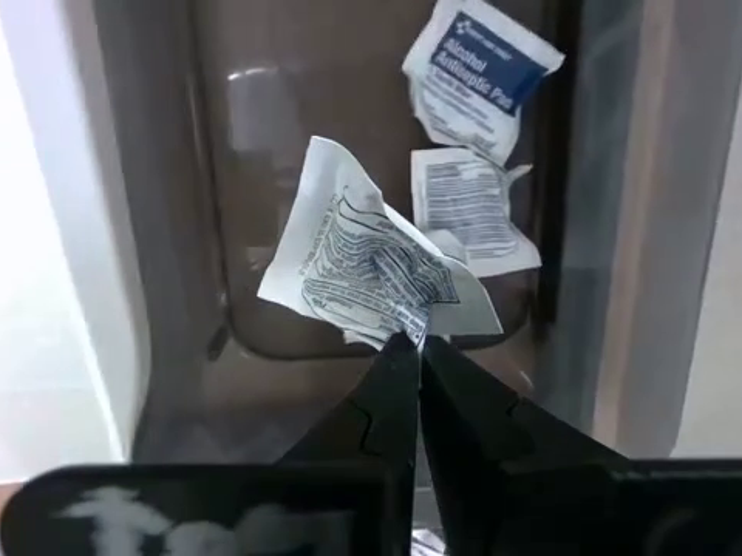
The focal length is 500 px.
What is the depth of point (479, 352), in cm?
21.6
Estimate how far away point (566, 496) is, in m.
0.04
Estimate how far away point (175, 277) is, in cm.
18.4
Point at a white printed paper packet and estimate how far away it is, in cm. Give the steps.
Location: (476, 64)
Edges: (412, 45), (520, 106)
Size in the image = sqrt((520 - 412)^2 + (106 - 45)^2) = 124 px
True size: about 4.2 cm
Depth = focal length * true size / size in the image = 500 * 4.2 / 124 = 16.9 cm
